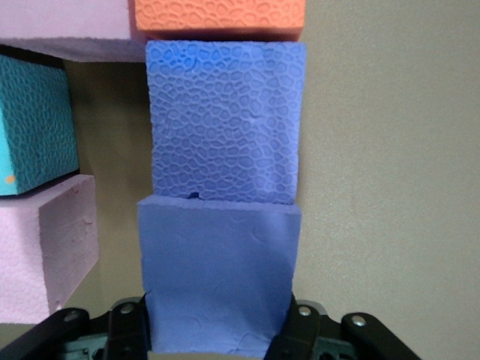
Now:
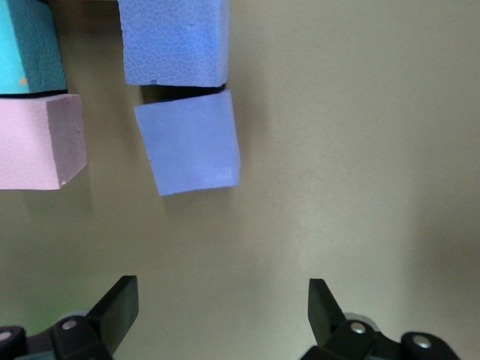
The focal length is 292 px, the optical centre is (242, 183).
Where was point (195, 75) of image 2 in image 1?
[257, 188]
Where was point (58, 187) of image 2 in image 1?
[48, 317]
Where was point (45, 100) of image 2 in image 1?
[37, 205]
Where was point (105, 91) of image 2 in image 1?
[125, 173]
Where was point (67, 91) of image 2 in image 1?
[78, 171]
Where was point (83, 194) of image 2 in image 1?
[90, 294]
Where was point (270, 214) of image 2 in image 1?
hidden
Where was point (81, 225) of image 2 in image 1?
hidden
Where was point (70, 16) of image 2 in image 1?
[88, 82]
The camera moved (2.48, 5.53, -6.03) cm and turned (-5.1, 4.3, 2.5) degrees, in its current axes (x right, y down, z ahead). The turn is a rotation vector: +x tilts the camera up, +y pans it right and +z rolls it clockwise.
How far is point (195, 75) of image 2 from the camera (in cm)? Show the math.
Same point in image 1: (257, 188)
Lens distortion: small
Without the rotation = (257, 188) rotated by (5.1, -4.3, -2.5) degrees = (235, 162)
Parallax in y = 162 − 75 = 87 px
Pixels from centre = 162 − 183 = -21 px
Depth = (focal length × move down − pixels from centre × move ahead) / parallax = (292 × 5.53 − (-21) × (-6.03)) / 87 = (1614.76 − 126.63) / 87 = 1488.13 / 87 = 17.1 cm
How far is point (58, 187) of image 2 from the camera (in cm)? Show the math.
Same point in image 1: (48, 317)
Lens distortion: small
Without the rotation = (48, 317) rotated by (5.1, -4.3, -2.5) degrees = (29, 302)
Parallax in y = 302 − 187 = 115 px
Pixels from centre = 302 − 183 = 119 px
Depth = (focal length × move down − pixels from centre × move ahead) / parallax = (292 × 5.53 − 119 × (-6.03)) / 115 = (1614.76 − (-717.57)) / 115 = 2332.33 / 115 = 20.3 cm
